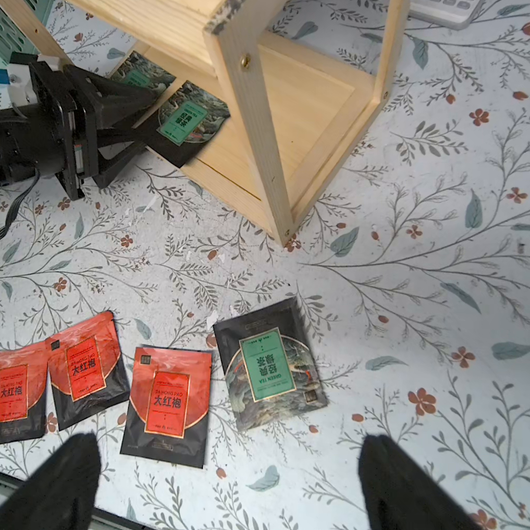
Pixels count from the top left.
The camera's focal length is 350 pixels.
Query: Looking at the image, does the bag at (169, 394) sit to the right of the end effector?
Result: Nope
Query: How far away does the bag at (169, 394) sit from the point where this was shot? (in mm)
Result: 323 mm
